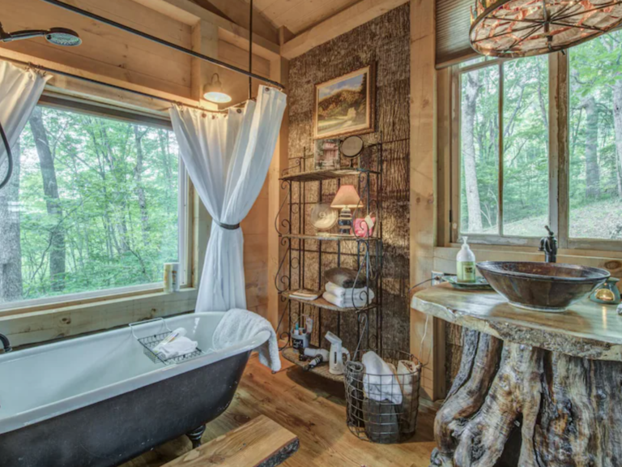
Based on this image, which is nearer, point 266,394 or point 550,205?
point 550,205

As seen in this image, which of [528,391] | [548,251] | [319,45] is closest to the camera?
[528,391]

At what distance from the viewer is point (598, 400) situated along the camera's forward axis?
1.15 m

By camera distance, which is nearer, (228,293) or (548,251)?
(548,251)

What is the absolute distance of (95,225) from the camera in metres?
2.18

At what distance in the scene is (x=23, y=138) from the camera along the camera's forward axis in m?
1.94

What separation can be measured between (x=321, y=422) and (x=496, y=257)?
1322mm

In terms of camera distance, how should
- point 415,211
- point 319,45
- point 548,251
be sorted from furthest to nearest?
point 319,45 → point 415,211 → point 548,251

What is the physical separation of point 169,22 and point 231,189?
1.29 m

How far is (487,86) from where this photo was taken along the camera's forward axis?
2.03 metres

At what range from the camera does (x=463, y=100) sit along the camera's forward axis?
6.93 ft

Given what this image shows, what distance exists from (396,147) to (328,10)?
1244mm

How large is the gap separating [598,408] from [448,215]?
1196 millimetres

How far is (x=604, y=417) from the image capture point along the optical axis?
1141 millimetres

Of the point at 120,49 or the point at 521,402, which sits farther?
the point at 120,49

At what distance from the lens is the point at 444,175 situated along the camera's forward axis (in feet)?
6.98

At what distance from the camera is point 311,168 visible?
276cm

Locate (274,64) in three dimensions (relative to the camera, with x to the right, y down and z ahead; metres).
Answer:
(-0.32, -1.47, 2.96)

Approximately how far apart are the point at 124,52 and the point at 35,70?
2.07ft

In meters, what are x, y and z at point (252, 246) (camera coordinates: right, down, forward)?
(-0.51, 0.12, 2.90)

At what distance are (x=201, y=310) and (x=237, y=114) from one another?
141cm

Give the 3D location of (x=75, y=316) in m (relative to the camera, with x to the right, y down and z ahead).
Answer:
(-1.44, 0.51, 2.01)

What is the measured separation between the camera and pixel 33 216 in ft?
6.44
